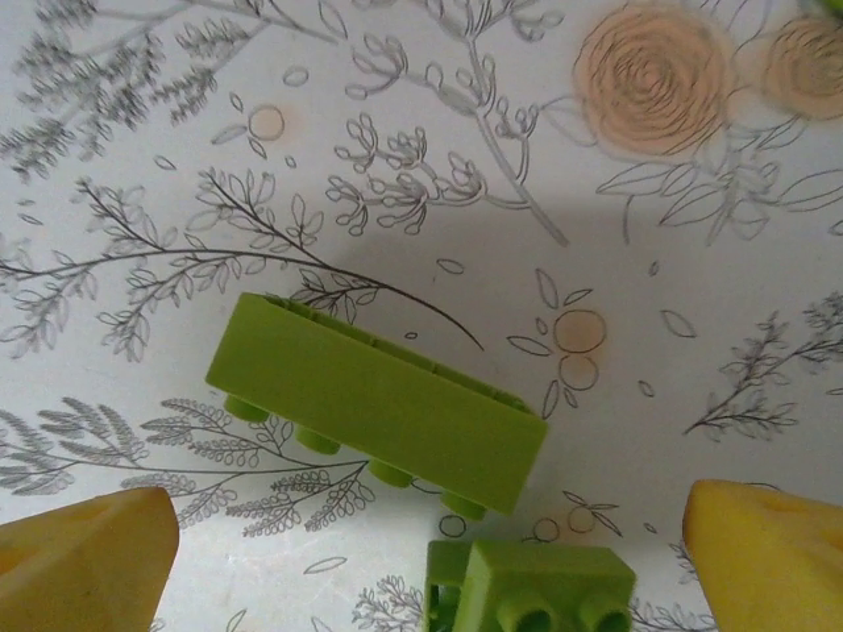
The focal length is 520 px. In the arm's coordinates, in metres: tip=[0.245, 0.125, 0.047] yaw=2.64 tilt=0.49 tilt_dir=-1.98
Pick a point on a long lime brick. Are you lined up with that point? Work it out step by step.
Long lime brick: pixel (376, 402)
Where the gripper would land: (432, 505)
Error right in the picture: about -0.010 m
Error up in the picture: about 0.020 m
Picture right, in the arm's axes = (cos(yaw), sin(yaw)) = (cos(2.64), sin(2.64)) = (-0.877, 0.481)
Picture up, in the arm's axes = (-sin(yaw), cos(yaw)) = (-0.481, -0.877)
Move = error right * picture right + error up * picture up = -0.010 * (-0.877, 0.481) + 0.020 * (-0.481, -0.877) = (-0.001, -0.022) m
Goal = tip + move = (0.245, 0.125) + (-0.001, -0.022) = (0.244, 0.103) m
Length of the move = sqrt((-0.001)^2 + (-0.022)^2) = 0.022 m
Lined up (within 0.02 m)? 0.022 >= 0.02, so no
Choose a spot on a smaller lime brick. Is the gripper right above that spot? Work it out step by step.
Smaller lime brick: pixel (534, 585)
Where the gripper would land: (432, 505)
Error right in the picture: about 0.019 m
Error up in the picture: about -0.014 m
Picture right, in the arm's axes = (cos(yaw), sin(yaw)) = (cos(2.64), sin(2.64)) = (-0.877, 0.481)
Picture up, in the arm's axes = (-sin(yaw), cos(yaw)) = (-0.481, -0.877)
Move = error right * picture right + error up * picture up = 0.019 * (-0.877, 0.481) + (-0.014) * (-0.481, -0.877) = (-0.010, 0.021) m
Goal = tip + move = (0.245, 0.125) + (-0.010, 0.021) = (0.235, 0.146) m
Length of the move = sqrt((-0.010)^2 + 0.021^2) = 0.023 m
Lined up (within 0.02 m)? 0.023 >= 0.02, so no
